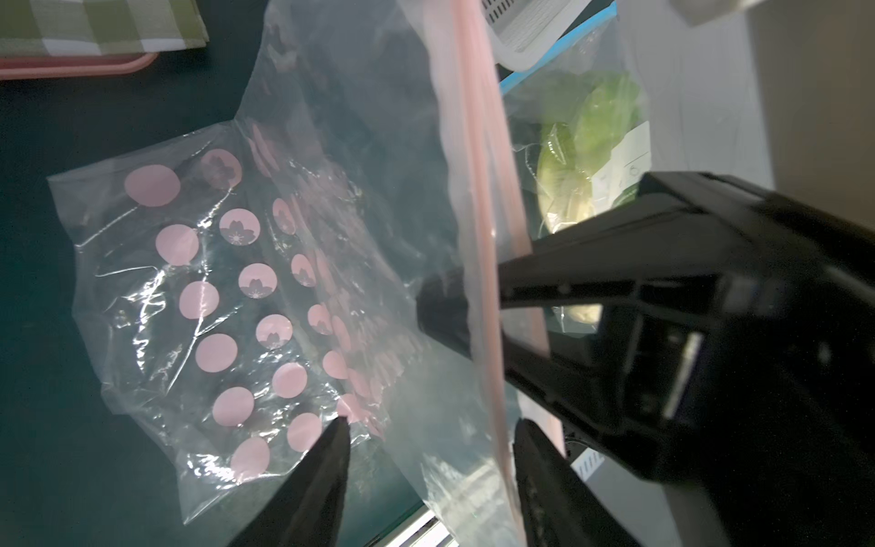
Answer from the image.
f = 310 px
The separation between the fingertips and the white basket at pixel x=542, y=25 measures 33.3cm.
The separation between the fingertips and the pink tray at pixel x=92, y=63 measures 29.4cm.
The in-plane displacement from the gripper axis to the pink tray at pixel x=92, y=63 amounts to 21.7cm left and 10.7cm up.
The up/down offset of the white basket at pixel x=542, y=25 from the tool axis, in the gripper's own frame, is 14.5cm up.
